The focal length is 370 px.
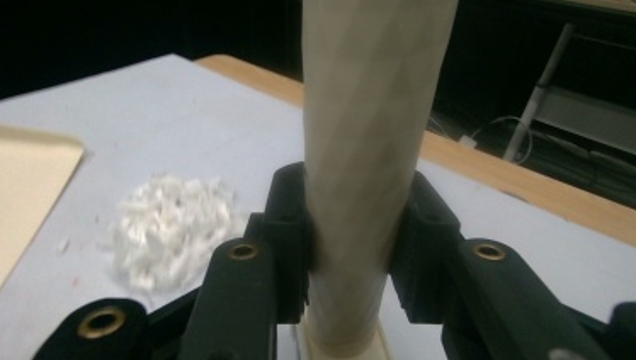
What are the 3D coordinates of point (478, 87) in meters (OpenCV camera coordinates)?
(0.723, -0.417, 1.664)

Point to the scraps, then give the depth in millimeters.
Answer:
(170, 226), 279 millimeters

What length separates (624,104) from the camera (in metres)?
1.290

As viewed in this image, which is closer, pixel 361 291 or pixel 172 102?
pixel 361 291

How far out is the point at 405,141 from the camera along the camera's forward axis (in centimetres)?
7.0

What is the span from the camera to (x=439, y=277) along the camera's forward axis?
7.9cm

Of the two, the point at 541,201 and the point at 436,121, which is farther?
the point at 436,121

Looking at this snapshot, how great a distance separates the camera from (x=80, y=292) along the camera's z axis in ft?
0.804

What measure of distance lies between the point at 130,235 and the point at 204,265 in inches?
2.41

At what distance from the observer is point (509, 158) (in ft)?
4.991

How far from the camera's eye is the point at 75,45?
39.67 inches

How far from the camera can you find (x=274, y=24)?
58.43 inches

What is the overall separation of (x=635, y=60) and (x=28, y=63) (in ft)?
5.931

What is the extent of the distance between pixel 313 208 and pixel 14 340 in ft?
0.792

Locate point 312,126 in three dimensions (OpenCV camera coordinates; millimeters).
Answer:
(-1, -10, 72)

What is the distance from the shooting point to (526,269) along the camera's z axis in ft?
0.217

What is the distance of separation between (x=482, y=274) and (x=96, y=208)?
328 mm

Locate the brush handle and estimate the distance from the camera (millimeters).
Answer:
[364,150], 69 millimeters

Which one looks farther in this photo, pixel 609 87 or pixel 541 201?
pixel 609 87
